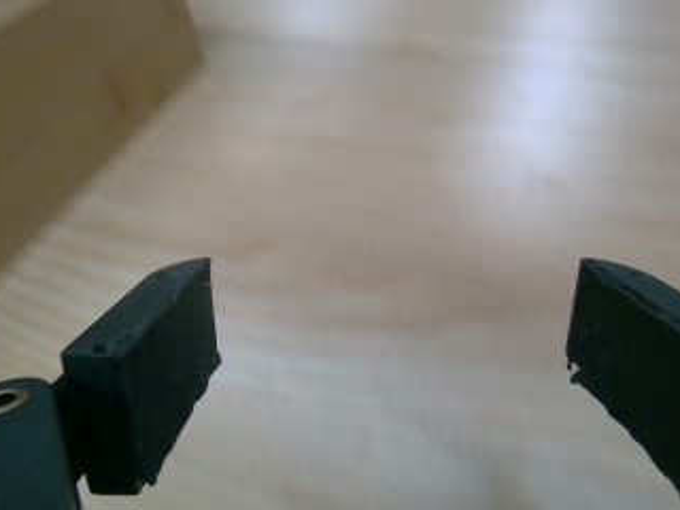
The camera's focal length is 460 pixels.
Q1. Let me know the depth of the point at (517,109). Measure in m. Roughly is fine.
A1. ~0.26 m

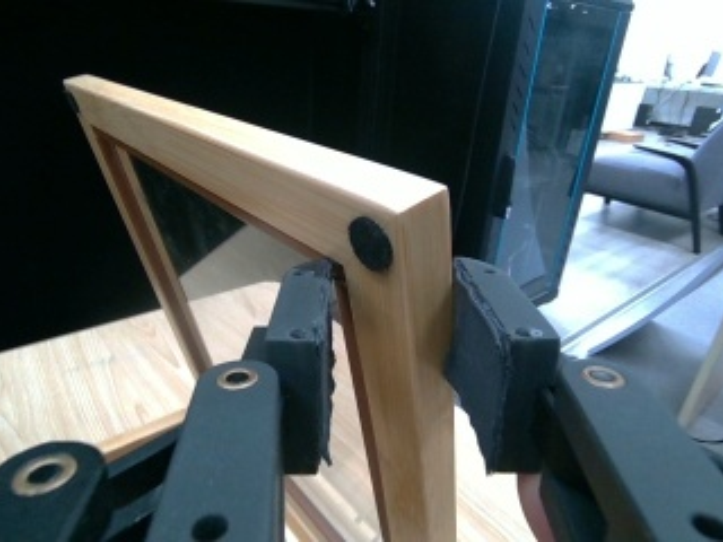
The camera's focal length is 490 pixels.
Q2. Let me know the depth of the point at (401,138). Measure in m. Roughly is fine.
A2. ~1.49 m

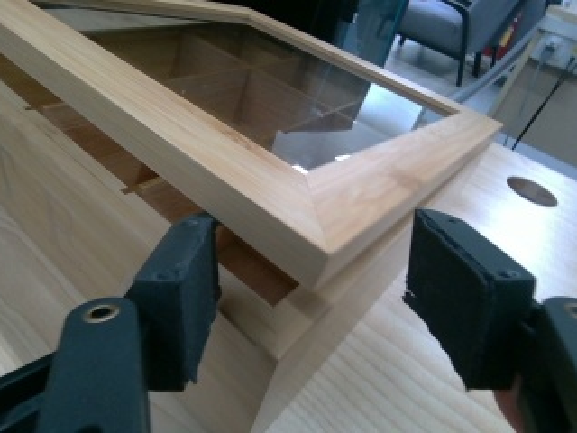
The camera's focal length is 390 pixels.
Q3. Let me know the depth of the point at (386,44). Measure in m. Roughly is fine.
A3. ~2.02 m

